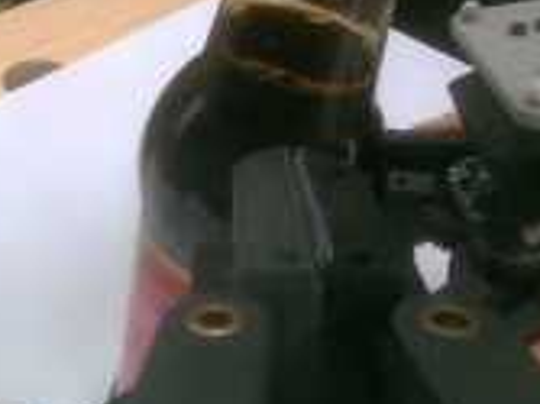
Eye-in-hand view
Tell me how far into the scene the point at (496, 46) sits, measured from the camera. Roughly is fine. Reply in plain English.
19 cm from the camera.
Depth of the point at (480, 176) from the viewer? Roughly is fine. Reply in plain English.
About 22 cm.
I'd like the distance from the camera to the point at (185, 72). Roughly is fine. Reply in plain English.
It's roughly 17 cm from the lens.
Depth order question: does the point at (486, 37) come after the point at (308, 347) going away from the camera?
yep
